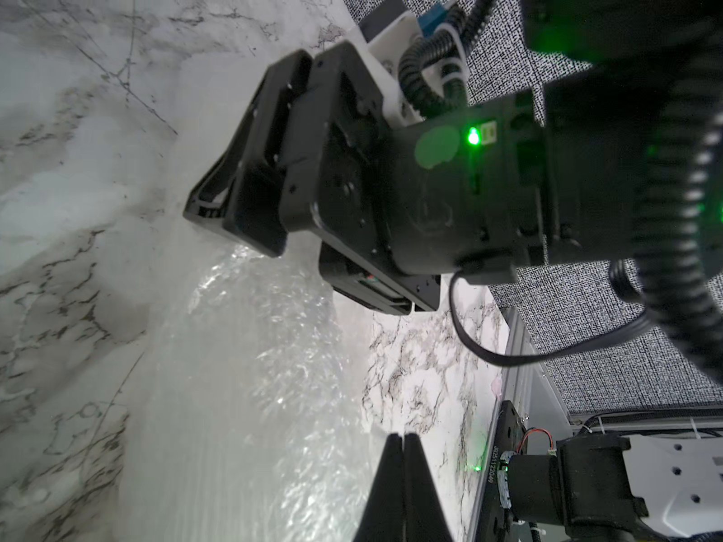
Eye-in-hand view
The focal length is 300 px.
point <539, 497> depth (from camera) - 28.5 cm
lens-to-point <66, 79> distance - 17.7 cm
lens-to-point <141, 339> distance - 16.3 cm
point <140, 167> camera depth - 18.7 cm
